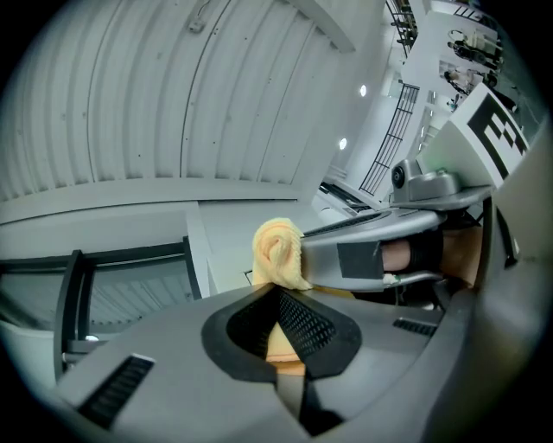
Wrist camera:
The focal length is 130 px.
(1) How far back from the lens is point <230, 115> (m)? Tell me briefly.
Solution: Measured from the camera, point <230, 115> is 0.834 m away.
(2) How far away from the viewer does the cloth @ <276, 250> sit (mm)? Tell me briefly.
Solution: The cloth @ <276, 250> lies at roughly 73 mm from the camera.
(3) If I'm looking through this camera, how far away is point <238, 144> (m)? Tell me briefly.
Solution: Looking through the camera, point <238, 144> is about 1.018 m away.
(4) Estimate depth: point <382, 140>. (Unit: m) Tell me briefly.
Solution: From where the picture was taken, point <382, 140> is about 4.495 m away.
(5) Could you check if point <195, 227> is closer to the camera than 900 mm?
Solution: yes
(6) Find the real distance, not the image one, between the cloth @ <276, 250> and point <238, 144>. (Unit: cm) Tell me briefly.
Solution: The direct distance between the cloth @ <276, 250> and point <238, 144> works out to 119.5 cm.
